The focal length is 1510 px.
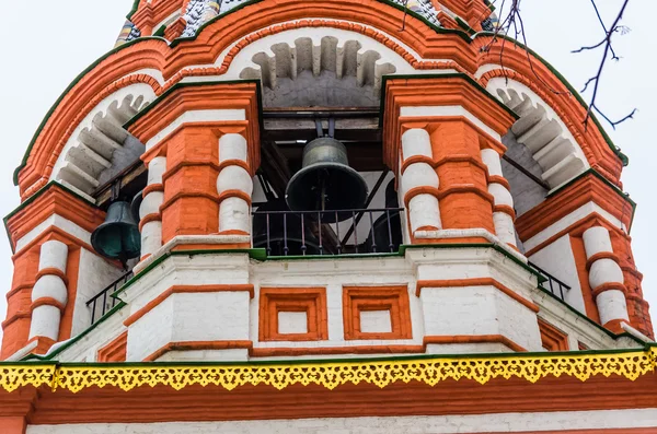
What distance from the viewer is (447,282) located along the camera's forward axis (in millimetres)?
9227

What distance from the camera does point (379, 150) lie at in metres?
11.5

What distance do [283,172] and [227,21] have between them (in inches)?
46.9

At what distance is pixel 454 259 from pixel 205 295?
5.10ft

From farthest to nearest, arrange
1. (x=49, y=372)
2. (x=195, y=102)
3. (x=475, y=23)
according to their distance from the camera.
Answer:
1. (x=475, y=23)
2. (x=195, y=102)
3. (x=49, y=372)

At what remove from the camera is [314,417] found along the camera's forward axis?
8164mm

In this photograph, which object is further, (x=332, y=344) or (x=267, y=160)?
(x=267, y=160)

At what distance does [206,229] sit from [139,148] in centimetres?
242

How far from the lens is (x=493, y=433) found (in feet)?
26.6

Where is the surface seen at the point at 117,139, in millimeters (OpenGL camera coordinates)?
(-1652, 609, -11844)

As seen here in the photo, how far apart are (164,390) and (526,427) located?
77.2 inches

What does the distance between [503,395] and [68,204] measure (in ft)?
15.4

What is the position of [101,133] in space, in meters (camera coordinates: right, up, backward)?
(-1.78, 0.65, -11.82)

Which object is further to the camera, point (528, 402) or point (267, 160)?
point (267, 160)

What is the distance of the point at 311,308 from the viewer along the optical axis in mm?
9328

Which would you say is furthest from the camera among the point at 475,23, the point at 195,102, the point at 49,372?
the point at 475,23

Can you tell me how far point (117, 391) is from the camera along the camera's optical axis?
818cm

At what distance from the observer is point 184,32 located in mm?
12086

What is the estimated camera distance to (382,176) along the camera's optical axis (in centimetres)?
1162

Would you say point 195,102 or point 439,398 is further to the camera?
point 195,102

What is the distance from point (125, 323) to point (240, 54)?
8.21 feet

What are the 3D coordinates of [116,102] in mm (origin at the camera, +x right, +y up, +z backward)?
(-1636, 888, -11672)

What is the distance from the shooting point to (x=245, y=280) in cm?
923
